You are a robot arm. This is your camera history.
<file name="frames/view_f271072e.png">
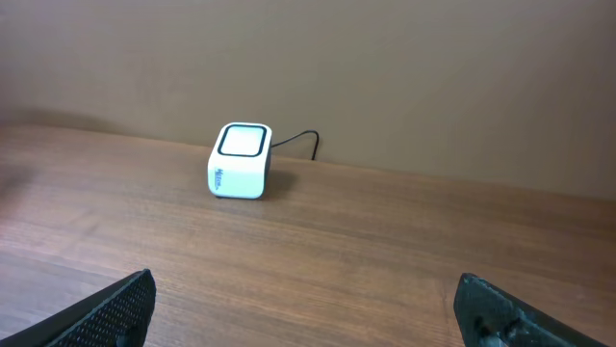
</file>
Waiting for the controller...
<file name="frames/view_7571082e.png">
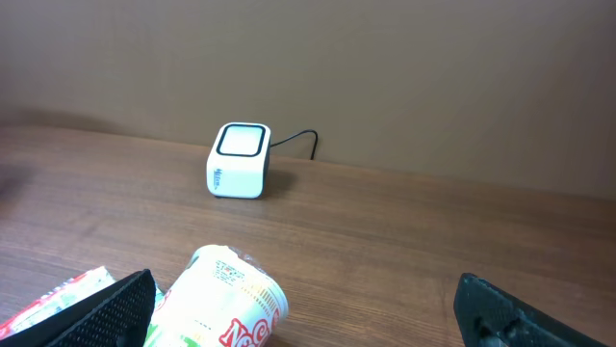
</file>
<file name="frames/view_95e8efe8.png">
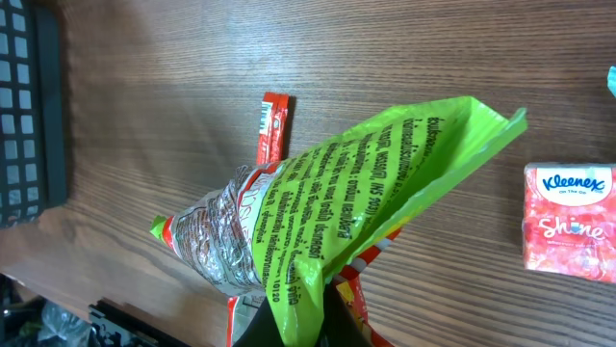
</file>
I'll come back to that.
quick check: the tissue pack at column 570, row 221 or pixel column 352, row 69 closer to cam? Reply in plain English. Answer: Comparing how far the tissue pack at column 570, row 221 and pixel column 352, row 69 are from the camera, the nearer is the tissue pack at column 570, row 221.
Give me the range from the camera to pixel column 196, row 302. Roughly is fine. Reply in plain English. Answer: The distance between the lens and pixel column 196, row 302 is 41 centimeters.
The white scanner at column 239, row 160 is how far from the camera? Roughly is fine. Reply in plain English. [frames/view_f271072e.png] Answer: The white scanner at column 239, row 160 sits 49 centimeters from the camera.
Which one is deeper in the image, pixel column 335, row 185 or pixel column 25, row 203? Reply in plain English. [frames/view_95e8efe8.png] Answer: Of pixel column 25, row 203 and pixel column 335, row 185, the camera is farther from pixel column 25, row 203.
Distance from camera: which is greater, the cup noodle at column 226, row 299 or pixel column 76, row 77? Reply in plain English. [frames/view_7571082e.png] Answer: Seen from the camera, of the cup noodle at column 226, row 299 and pixel column 76, row 77 the further one is pixel column 76, row 77.
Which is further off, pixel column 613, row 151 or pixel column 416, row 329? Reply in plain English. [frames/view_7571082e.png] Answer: Out of pixel column 613, row 151 and pixel column 416, row 329, the one further from the camera is pixel column 613, row 151.
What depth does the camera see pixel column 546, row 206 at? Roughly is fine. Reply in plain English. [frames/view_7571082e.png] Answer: In camera coordinates, pixel column 546, row 206 has a depth of 52 centimeters.
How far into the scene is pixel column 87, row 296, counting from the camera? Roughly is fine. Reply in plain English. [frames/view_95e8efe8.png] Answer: The distance between the lens and pixel column 87, row 296 is 54 centimeters.
